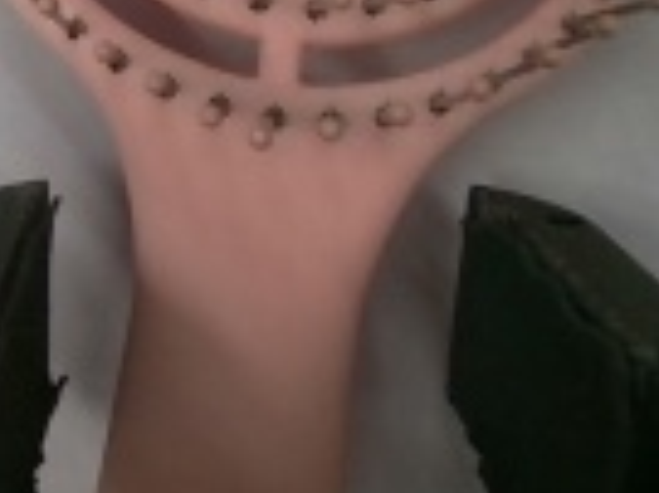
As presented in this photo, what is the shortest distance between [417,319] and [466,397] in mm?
24

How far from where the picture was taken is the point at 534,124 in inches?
4.53

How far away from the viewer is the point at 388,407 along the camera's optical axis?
11.8cm

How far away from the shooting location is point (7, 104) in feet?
0.357

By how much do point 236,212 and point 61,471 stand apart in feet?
0.143

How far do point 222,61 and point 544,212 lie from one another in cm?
2.9

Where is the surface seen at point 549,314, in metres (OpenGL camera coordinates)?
(0.015, -0.005, -0.080)

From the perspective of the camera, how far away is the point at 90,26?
0.263 feet

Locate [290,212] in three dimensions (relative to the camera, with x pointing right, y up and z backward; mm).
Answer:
(-3, 3, -81)

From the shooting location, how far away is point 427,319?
0.117 metres

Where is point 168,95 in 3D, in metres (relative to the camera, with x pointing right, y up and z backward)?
(-0.012, 0.011, -0.078)

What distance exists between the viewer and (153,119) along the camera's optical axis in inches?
3.07

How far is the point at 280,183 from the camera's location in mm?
81

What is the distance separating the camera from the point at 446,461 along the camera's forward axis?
0.391ft

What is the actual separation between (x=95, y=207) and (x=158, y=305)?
0.036 metres

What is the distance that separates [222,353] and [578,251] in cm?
2.8

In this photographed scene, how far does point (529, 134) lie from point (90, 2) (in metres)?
0.050

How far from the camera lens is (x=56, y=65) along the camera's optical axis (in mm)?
109
